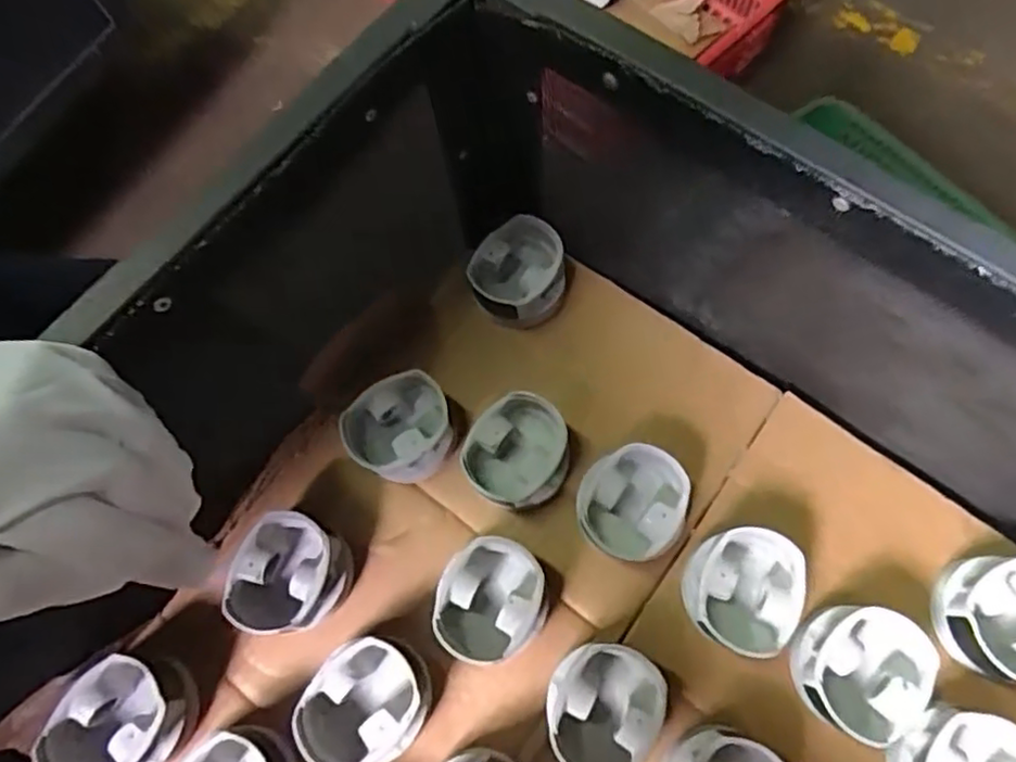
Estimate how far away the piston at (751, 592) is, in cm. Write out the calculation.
Opposite edges: (746, 525), (747, 657)
Actual size ≈ 8.8 cm
Size in pixels = √((747 − 746)² + (657 − 525)²) = 132 px
Focal length ≈ 690 px
Depth = focal length × actual size ÷ size in pixels = 690 × 8.8 ÷ 132 = 46.0 cm
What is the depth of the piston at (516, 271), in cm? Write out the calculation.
Opposite edges: (521, 214), (521, 328)
Actual size ≈ 9.1 cm
Size in pixels = 328 − 214 = 114 px
Depth = focal length × actual size ÷ size in pixels = 690 × 9.1 ÷ 114 = 55.1 cm
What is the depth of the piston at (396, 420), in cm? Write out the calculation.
Opposite edges: (338, 428), (454, 428)
Actual size ≈ 8.6 cm
Size in pixels = 454 − 338 = 116 px
Depth = focal length × actual size ÷ size in pixels = 690 × 8.6 ÷ 116 = 51.2 cm
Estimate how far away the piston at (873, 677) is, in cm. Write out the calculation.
Opposite edges: (790, 668), (940, 668)
Actual size ≈ 9.6 cm
Size in pixels = 940 − 790 = 150 px
Depth = focal length × actual size ÷ size in pixels = 690 × 9.6 ÷ 150 = 44.2 cm
